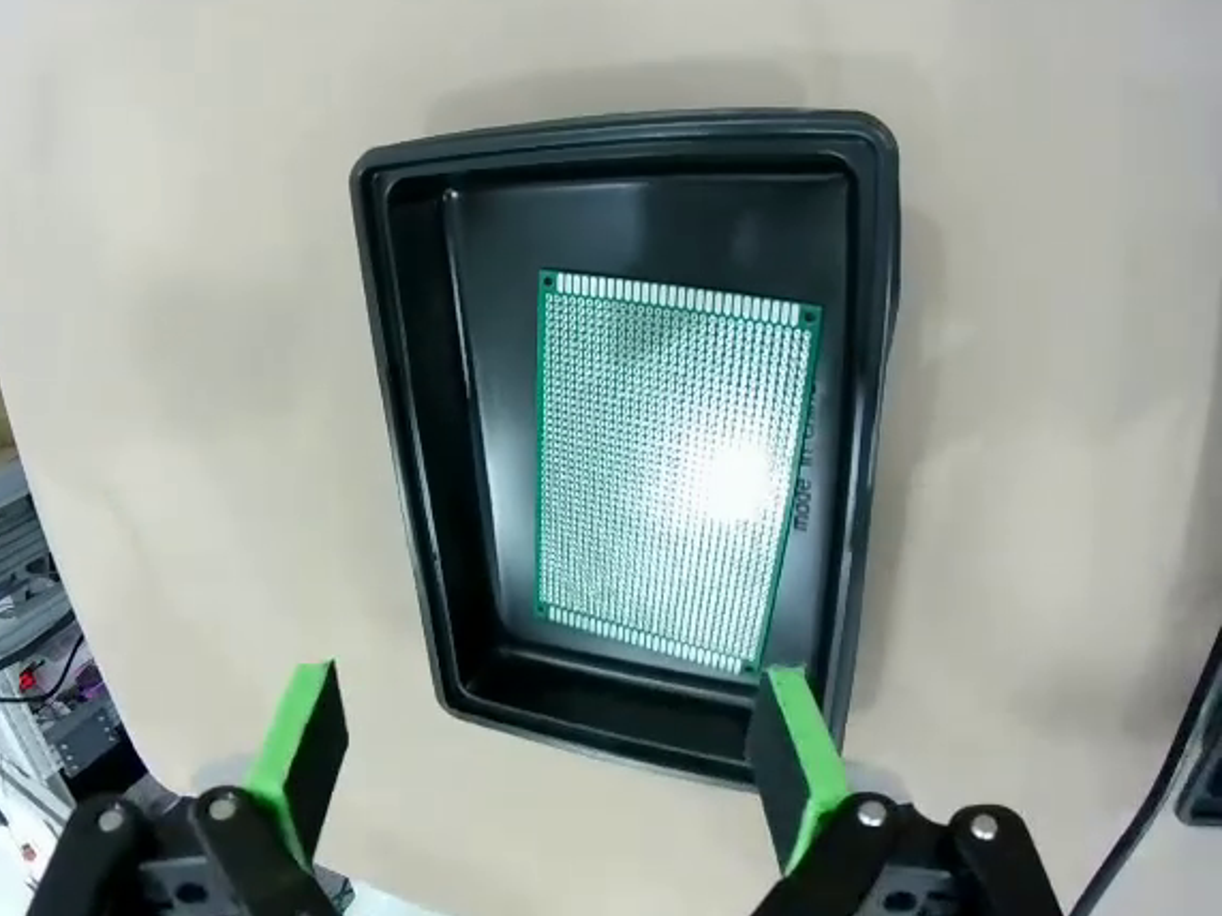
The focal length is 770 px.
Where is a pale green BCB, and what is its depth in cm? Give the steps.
Position in the image: (677, 474)
Endpoints: (540, 461), (793, 489)
Apparent size = √((793 − 540)² + (489 − 461)²) = 255 px
Real size ≈ 7.8 cm
Depth = focal length × real size / apparent size = 770 × 7.8 / 255 = 23.6 cm
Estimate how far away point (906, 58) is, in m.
0.151
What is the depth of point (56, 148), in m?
0.291
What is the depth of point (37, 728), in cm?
122.7
